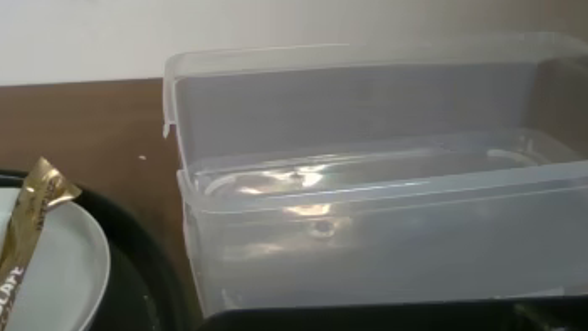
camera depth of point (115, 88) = 0.593 m
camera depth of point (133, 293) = 0.332 m
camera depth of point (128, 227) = 0.363 m
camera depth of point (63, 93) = 0.579 m
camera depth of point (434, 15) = 0.648 m
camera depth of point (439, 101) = 0.482 m
